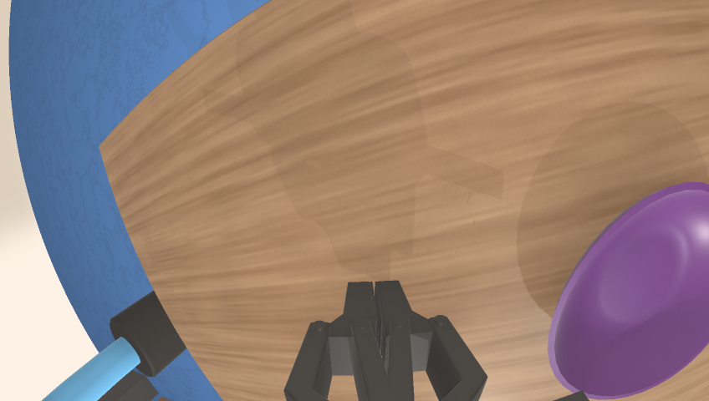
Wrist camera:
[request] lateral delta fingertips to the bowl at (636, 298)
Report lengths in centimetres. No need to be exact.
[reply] 13 right
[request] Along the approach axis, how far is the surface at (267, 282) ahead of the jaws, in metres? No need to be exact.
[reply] 0.04
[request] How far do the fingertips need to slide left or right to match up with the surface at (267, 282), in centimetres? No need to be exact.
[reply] 6 left
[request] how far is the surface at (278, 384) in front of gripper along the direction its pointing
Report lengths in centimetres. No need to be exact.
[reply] 4
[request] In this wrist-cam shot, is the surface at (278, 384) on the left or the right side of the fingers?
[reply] left
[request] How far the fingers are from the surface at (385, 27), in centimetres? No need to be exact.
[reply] 12
